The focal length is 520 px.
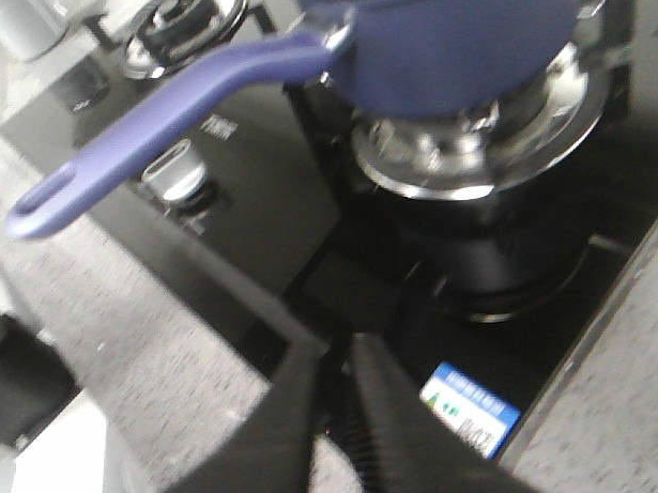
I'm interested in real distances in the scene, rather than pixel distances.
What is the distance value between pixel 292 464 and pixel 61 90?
0.75 meters

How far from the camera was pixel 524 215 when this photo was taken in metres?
0.31

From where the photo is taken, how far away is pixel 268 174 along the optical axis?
0.43m

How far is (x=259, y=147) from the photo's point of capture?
456mm

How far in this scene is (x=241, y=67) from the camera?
0.23 meters

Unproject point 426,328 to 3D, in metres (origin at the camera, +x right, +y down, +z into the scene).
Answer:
(0.054, 0.046, 0.292)

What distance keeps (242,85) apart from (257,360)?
0.548 feet

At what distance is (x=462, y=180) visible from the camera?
333 mm

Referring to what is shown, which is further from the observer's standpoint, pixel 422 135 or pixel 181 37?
pixel 181 37

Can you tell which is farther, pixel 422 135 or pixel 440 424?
pixel 422 135

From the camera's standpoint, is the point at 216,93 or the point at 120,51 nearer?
the point at 216,93

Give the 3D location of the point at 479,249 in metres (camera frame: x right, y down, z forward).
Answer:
(0.089, 0.002, 0.310)

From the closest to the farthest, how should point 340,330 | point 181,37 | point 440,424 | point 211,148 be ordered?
point 440,424
point 340,330
point 211,148
point 181,37

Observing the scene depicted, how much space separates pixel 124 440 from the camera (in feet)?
1.07

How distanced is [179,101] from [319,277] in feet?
0.50

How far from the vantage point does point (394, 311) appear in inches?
12.07

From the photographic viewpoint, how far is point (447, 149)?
13.56 inches

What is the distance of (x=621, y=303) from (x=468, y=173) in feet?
0.39

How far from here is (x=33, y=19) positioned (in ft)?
2.54

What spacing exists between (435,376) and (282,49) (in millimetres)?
180

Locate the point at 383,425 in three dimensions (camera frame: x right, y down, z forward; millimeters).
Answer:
(8, 27, 79)

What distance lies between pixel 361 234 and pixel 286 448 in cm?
28.2

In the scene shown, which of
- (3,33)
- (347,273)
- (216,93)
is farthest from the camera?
(3,33)
